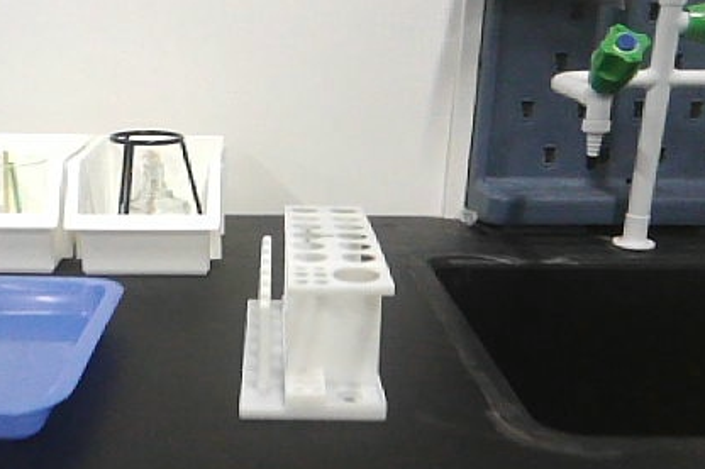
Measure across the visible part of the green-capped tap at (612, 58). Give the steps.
Physical size ≈ 3.8 cm
Edge pixels: (596, 51), (637, 71)
Apparent size = √((637 - 596)² + (71 - 51)²) = 46 px
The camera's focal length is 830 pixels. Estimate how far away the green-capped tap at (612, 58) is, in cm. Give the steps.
Depth = focal length × physical size / apparent size = 830 × 3.8 / 46 = 68.6 cm
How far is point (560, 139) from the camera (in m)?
1.047
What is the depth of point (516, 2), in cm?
99.0
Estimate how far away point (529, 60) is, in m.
1.014
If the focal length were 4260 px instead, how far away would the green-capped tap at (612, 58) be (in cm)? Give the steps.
Depth = focal length × physical size / apparent size = 4260 × 3.8 / 46 = 351.9 cm
